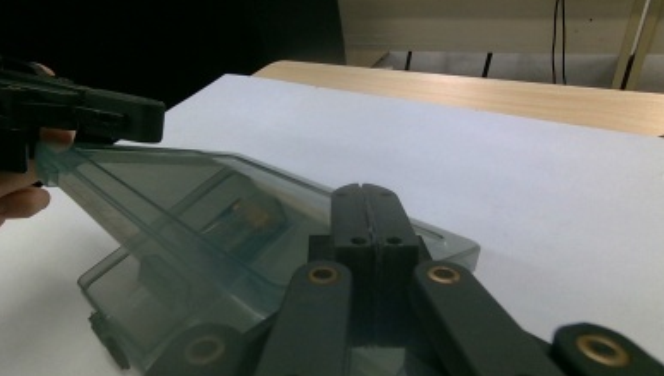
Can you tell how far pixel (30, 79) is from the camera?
Depth: 20.1 cm.

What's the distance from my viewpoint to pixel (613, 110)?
The depth is 33.6 cm.

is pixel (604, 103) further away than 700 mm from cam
No

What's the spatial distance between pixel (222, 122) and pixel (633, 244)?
~39.7 cm

